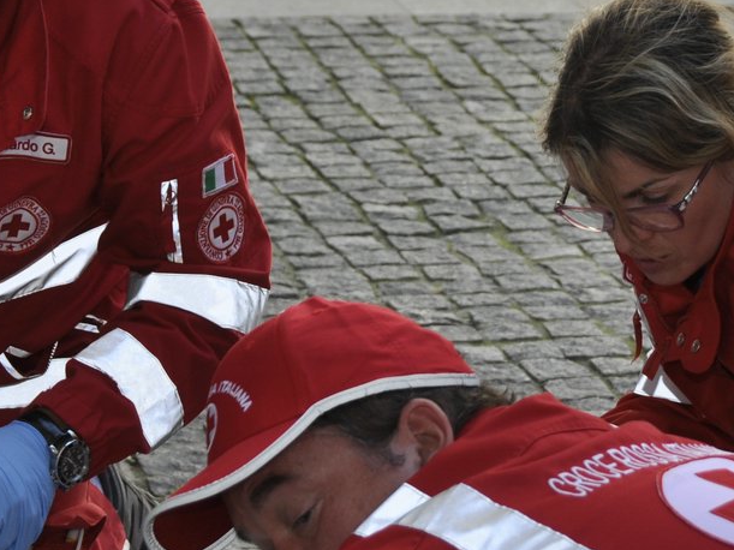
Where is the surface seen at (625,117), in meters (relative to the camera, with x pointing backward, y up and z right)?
(-2.67, 0.21, 0.34)

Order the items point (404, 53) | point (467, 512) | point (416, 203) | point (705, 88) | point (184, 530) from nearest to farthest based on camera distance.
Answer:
point (467, 512) → point (184, 530) → point (705, 88) → point (416, 203) → point (404, 53)

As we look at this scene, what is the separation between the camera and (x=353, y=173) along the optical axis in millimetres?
5696

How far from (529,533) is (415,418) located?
286 mm

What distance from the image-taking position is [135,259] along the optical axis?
3.11 m

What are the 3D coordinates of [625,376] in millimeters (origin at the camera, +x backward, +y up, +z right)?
(-4426, -221, 562)

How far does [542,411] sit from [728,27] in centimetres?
94

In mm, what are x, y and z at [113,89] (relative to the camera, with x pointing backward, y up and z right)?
(-2962, 269, -367)

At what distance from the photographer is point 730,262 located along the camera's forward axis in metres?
2.77

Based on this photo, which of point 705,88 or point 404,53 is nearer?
point 705,88

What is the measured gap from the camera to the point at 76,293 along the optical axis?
3189mm

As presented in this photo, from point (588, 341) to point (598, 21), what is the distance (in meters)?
1.91

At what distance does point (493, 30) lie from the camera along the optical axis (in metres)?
7.09

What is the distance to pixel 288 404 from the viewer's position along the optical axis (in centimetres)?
210

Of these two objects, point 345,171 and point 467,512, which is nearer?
point 467,512

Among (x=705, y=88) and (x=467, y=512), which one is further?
(x=705, y=88)

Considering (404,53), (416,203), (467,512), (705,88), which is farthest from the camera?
(404,53)

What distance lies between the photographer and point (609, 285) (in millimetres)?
4981

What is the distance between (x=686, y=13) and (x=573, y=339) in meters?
1.96

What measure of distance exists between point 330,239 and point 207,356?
2233 mm

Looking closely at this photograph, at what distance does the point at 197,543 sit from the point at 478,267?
9.30 feet

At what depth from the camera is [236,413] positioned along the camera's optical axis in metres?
2.15

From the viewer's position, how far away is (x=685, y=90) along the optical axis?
2656mm
